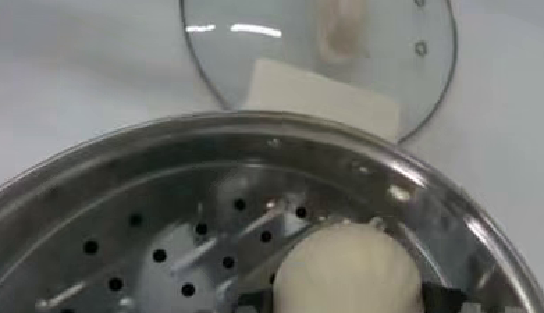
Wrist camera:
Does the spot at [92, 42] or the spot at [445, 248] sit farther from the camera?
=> The spot at [92, 42]
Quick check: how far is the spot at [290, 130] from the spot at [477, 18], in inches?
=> About 15 inches
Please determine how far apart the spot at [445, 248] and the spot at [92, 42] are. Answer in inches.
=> About 13 inches
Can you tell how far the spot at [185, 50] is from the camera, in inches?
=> About 17 inches
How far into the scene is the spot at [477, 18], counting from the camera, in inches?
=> About 20 inches
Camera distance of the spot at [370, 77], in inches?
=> About 18 inches
